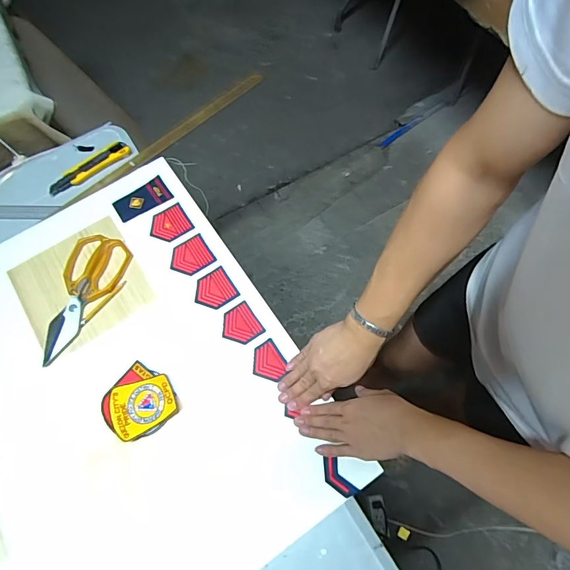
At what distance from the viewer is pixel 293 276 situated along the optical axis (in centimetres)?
143.9

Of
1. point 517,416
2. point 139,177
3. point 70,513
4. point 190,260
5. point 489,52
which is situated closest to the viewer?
point 517,416

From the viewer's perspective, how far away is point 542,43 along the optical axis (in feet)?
0.810

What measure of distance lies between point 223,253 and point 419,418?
402mm

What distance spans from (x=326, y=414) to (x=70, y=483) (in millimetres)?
369

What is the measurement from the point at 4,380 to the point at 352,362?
0.525m

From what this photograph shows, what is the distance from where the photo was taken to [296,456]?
1.887 ft

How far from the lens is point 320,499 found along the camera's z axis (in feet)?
1.797

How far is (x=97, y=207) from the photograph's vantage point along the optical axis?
0.738m

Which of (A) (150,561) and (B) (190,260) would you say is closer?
(A) (150,561)

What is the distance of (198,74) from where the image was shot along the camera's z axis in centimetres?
185.7

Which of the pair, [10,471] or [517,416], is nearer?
[517,416]

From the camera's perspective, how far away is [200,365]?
62.2 cm

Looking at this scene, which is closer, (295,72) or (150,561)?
(150,561)

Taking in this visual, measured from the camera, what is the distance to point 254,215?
154.0cm

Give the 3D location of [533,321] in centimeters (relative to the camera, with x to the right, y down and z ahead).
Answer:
(21.1, 3.1, 34.2)

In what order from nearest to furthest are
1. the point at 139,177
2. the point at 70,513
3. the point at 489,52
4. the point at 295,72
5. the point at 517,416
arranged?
1. the point at 517,416
2. the point at 70,513
3. the point at 139,177
4. the point at 489,52
5. the point at 295,72

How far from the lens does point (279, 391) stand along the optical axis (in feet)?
1.962

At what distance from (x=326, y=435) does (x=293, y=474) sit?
75mm

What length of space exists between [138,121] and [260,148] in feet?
1.721

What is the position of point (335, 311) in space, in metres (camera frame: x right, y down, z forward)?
(0.177, 0.091, 1.407)

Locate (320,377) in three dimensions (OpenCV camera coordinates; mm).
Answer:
(48, 123, 537)

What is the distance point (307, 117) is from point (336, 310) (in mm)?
898
